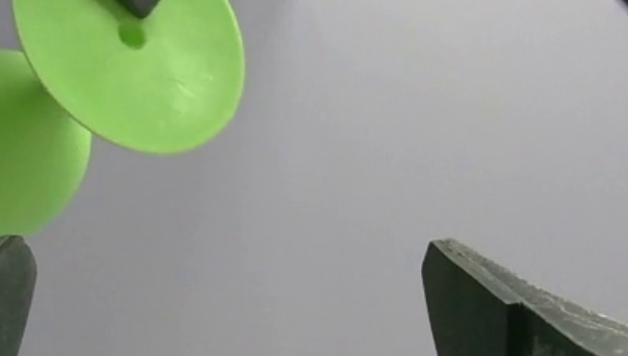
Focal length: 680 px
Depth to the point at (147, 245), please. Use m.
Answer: Roughly 0.732 m from the viewpoint.
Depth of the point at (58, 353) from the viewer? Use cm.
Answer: That's 67.9 cm.
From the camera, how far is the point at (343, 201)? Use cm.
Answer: The point at (343, 201) sits about 77.4 cm away.
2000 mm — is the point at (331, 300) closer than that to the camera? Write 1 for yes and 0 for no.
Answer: 1
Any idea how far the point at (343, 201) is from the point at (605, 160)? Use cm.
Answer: About 31.5 cm apart.
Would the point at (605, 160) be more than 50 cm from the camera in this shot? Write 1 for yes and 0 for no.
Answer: 1
